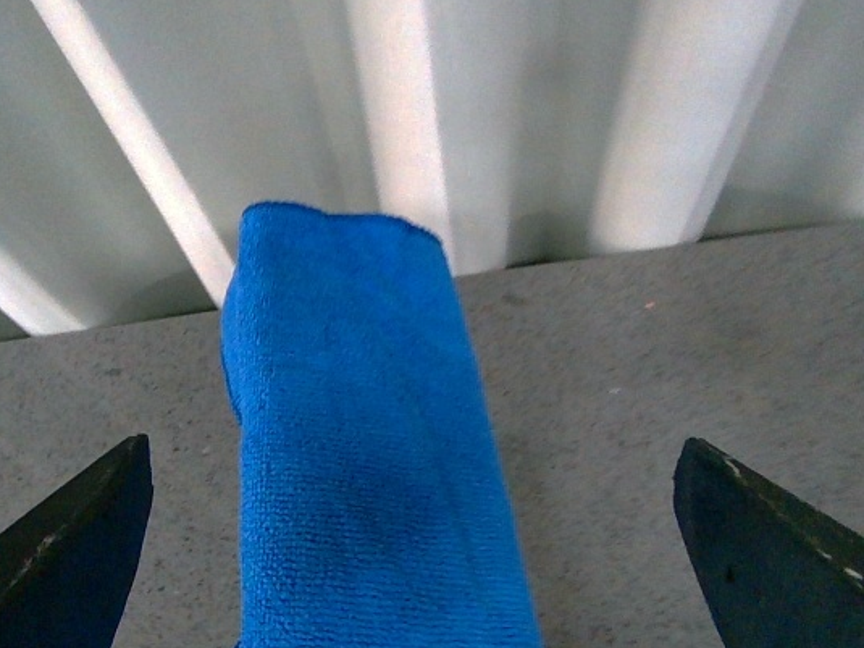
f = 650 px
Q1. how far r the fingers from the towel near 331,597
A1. Approx. 0.117 meters

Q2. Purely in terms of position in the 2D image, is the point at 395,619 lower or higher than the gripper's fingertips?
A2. Lower

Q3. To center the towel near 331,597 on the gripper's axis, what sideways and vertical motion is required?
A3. 0.013 meters left and 0.103 meters down

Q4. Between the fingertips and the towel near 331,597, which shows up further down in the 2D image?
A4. The towel near 331,597

